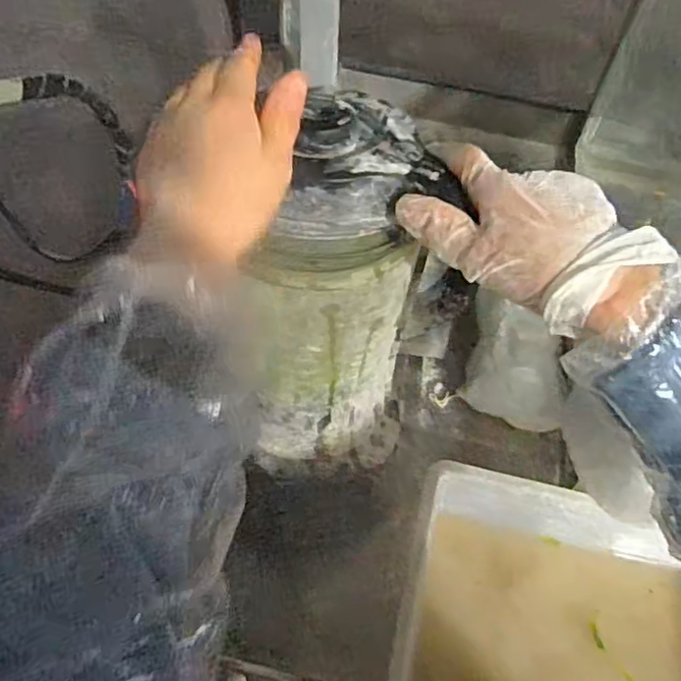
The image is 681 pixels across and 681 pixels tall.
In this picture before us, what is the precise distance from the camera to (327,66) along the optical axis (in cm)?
93.0

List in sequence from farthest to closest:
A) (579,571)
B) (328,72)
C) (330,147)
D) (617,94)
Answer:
(617,94)
(328,72)
(579,571)
(330,147)

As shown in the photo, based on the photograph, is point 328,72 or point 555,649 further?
point 328,72

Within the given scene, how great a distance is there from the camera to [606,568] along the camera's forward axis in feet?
2.251

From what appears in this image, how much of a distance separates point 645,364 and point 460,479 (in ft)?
1.373

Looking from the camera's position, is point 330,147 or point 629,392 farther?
point 330,147

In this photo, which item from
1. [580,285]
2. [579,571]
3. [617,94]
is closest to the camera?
[580,285]

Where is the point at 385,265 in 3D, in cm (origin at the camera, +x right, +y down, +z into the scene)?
(2.7, -4.5, 37.6)

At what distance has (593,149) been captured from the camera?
3.721 feet

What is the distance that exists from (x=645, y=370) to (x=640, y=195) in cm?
94.3

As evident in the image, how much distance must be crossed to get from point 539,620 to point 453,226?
0.512 meters

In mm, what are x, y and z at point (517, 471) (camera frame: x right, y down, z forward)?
(226, 166, 787)

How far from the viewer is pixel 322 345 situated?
425 millimetres

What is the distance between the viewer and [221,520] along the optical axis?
28.2 centimetres

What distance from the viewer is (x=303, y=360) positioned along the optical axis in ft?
1.447

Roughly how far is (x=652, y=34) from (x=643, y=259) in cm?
86.5

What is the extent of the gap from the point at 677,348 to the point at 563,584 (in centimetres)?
50.8

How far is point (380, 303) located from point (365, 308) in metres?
0.015

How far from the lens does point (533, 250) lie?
0.980 ft

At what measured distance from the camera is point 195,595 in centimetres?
26.7

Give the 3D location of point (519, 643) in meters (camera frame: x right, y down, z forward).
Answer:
(0.187, 0.315, 0.638)

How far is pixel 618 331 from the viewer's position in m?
0.282

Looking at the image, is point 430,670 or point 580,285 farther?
point 430,670
